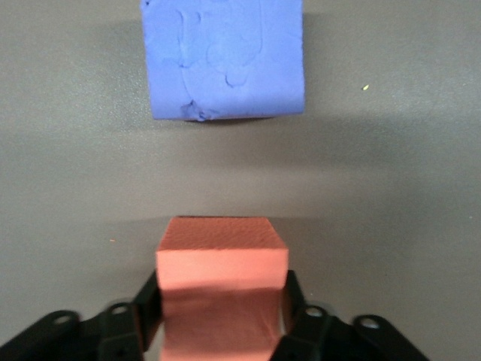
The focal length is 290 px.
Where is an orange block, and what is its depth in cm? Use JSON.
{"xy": [222, 259], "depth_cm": 13.6}
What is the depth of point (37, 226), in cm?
18.7
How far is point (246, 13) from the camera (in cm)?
10.8
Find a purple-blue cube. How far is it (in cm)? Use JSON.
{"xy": [226, 56], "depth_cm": 11.2}
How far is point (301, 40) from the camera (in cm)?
11.1
